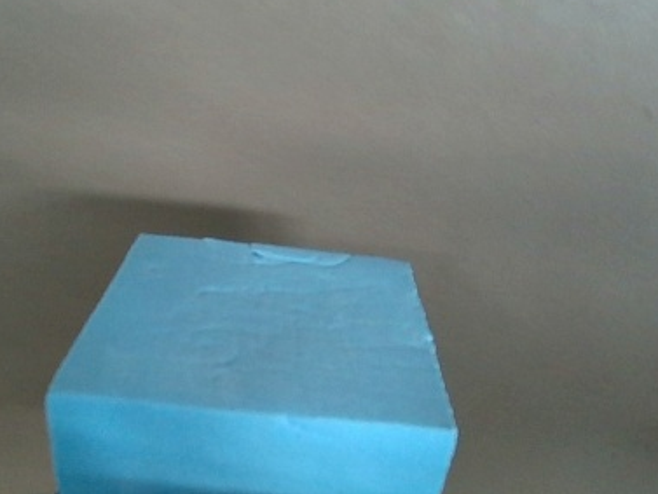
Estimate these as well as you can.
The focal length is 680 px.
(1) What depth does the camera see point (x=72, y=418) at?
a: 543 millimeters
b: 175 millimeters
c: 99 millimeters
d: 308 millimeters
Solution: c
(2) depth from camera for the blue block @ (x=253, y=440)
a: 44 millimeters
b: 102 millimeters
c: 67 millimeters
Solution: b
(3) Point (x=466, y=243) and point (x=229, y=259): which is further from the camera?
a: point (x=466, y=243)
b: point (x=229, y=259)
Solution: a
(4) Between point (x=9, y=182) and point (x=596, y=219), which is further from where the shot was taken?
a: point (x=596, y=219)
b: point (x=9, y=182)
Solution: a
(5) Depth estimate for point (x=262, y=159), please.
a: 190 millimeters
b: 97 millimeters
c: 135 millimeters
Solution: a
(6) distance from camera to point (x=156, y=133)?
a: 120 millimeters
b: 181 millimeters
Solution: b
